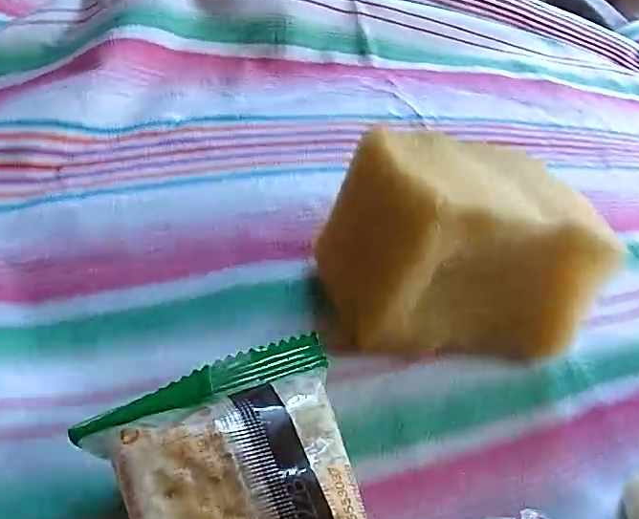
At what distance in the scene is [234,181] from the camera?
0.641 feet

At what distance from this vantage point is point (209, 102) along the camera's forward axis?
0.22 meters

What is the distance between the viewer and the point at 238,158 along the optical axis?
20.3 centimetres

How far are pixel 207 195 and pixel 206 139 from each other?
30mm

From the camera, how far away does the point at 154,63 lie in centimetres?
21.4

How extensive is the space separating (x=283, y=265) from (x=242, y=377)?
64 mm

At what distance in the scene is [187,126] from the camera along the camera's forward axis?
0.683 feet

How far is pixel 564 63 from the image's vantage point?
35.5 cm

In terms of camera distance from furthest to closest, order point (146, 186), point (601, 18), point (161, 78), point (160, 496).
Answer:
point (601, 18)
point (161, 78)
point (146, 186)
point (160, 496)

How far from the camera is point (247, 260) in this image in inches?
6.85

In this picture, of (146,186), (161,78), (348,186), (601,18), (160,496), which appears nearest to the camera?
(160,496)

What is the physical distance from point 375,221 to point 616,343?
0.12 meters

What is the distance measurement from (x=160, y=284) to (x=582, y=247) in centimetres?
11.8

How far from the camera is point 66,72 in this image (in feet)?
0.65

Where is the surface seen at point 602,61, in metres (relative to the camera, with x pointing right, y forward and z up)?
(0.209, 0.386, 0.156)

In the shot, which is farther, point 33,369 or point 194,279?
point 194,279

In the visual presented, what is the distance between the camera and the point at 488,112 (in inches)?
10.78

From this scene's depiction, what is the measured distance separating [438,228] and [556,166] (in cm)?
15.6

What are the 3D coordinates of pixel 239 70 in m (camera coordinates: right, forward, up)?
(-0.031, 0.237, 0.081)

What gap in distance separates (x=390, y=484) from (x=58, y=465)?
82 millimetres

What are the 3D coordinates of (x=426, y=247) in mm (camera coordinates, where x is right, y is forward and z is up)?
(25, 138, 3)

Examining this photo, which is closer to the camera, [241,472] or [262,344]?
[241,472]
